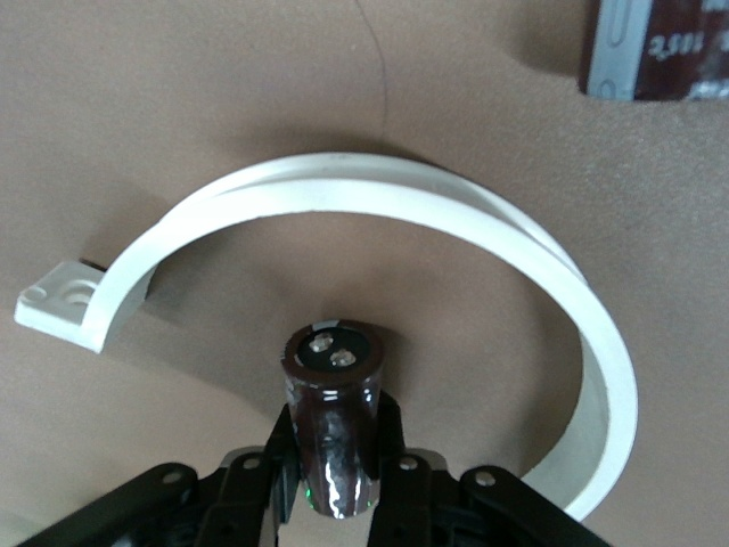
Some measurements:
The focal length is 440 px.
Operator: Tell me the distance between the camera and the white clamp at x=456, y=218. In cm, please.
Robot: roughly 9.3 cm
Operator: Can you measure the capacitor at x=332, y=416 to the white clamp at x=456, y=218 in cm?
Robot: roughly 6.5 cm
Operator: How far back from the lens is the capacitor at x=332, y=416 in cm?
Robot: roughly 12.2 cm
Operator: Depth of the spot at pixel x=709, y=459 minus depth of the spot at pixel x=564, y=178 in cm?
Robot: roughly 4.4 cm
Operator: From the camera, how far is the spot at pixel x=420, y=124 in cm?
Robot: roughly 10.7 cm
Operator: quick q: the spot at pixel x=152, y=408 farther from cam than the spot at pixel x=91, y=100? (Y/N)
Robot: Y
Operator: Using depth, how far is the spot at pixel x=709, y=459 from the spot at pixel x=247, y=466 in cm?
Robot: roughly 15.7 cm
